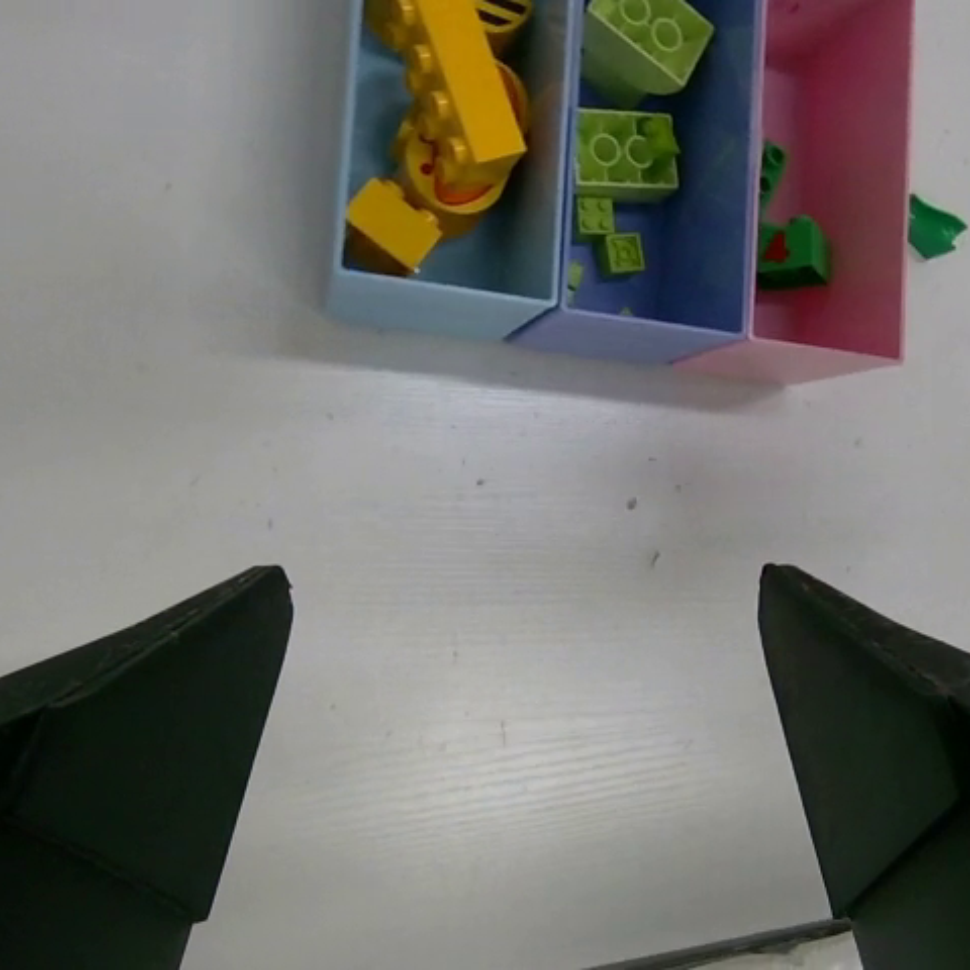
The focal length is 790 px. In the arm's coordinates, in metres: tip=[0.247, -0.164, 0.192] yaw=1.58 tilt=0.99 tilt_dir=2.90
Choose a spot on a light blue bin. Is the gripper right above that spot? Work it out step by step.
Light blue bin: pixel (506, 251)
Spot straight below the gripper: (382, 559)
Error right in the image ≈ 0.046 m
Error up in the image ≈ 0.124 m
Image right, in the arm's axes = (cos(yaw), sin(yaw)) = (cos(1.58), sin(1.58)) = (-0.009, 1.000)
Image up, in the arm's axes = (-sin(yaw), cos(yaw)) = (-1.000, -0.009)
Move = error right × image right + error up × image up = 0.046 × (-0.009, 1.000) + 0.124 × (-1.000, -0.009) = (-0.124, 0.045) m
New position = tip + move = (0.247, -0.164) + (-0.124, 0.045) = (0.123, -0.119) m
Length of the move = √((-0.124)² + 0.045²) = 0.132 m
Lined up (within 0.02 m)? 0.132 ≥ 0.02, so no
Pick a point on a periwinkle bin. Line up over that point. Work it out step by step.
Periwinkle bin: pixel (690, 304)
Spot straight below the gripper: (382, 559)
Error right in the image ≈ 0.121 m
Error up in the image ≈ 0.105 m
Image right, in the arm's axes = (cos(yaw), sin(yaw)) = (cos(1.58), sin(1.58)) = (-0.009, 1.000)
Image up, in the arm's axes = (-sin(yaw), cos(yaw)) = (-1.000, -0.009)
Move = error right × image right + error up × image up = 0.121 × (-0.009, 1.000) + 0.105 × (-1.000, -0.009) = (-0.106, 0.120) m
New position = tip + move = (0.247, -0.164) + (-0.106, 0.120) = (0.141, -0.044) m
Length of the move = √((-0.106)² + 0.120²) = 0.160 m
Lined up already (within 0.02 m)? 0.160 ≥ 0.02, so no
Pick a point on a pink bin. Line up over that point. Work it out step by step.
Pink bin: pixel (837, 55)
Spot straight below the gripper: (382, 559)
Error right in the image ≈ 0.201 m
Error up in the image ≈ 0.229 m
Image right, in the arm's axes = (cos(yaw), sin(yaw)) = (cos(1.58), sin(1.58)) = (-0.009, 1.000)
Image up, in the arm's axes = (-sin(yaw), cos(yaw)) = (-1.000, -0.009)
Move = error right × image right + error up × image up = 0.201 × (-0.009, 1.000) + 0.229 × (-1.000, -0.009) = (-0.231, 0.199) m
New position = tip + move = (0.247, -0.164) + (-0.231, 0.199) = (0.016, 0.035) m
Length of the move = √((-0.231)² + 0.199²) = 0.305 m
Lined up already (within 0.02 m)? 0.305 ≥ 0.02, so no
